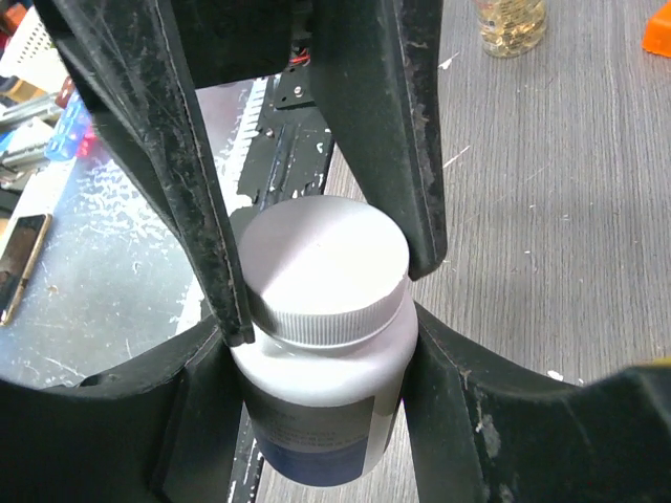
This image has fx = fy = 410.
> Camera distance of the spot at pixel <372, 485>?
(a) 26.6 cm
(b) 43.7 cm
(a) 26.6 cm
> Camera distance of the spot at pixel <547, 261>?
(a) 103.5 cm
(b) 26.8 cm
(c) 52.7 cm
(b) 26.8 cm
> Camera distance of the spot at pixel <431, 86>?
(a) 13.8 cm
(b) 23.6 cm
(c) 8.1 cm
(c) 8.1 cm
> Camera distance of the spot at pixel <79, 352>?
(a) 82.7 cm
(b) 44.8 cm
(b) 44.8 cm
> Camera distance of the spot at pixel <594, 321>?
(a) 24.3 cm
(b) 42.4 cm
(a) 24.3 cm
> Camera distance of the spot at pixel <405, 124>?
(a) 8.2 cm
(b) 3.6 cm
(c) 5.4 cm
(a) 8.2 cm
